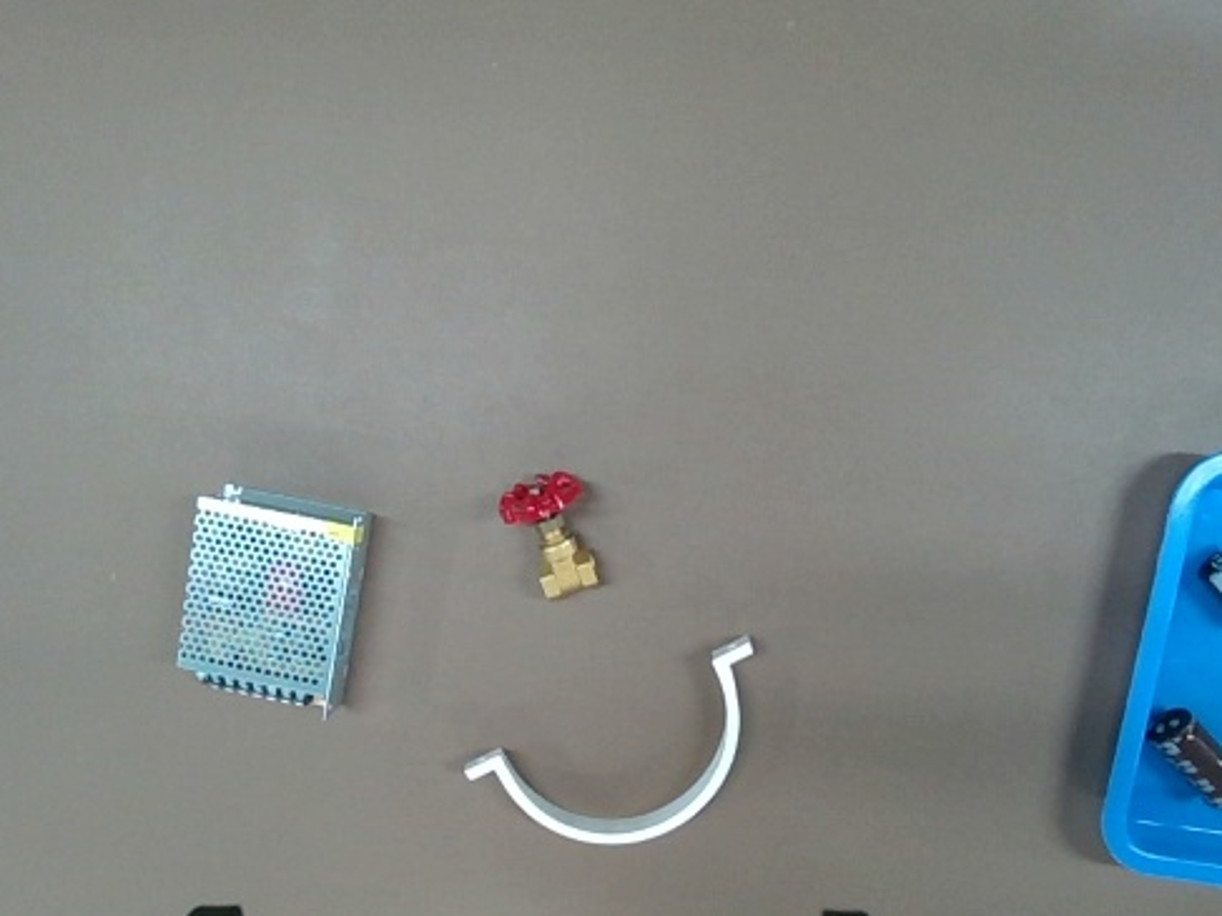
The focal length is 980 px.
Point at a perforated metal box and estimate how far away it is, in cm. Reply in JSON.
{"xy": [274, 560], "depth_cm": 59.3}
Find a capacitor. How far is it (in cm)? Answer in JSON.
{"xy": [1178, 734], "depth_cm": 58.8}
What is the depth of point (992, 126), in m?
0.57
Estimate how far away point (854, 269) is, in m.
0.58
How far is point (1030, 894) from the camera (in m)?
0.64
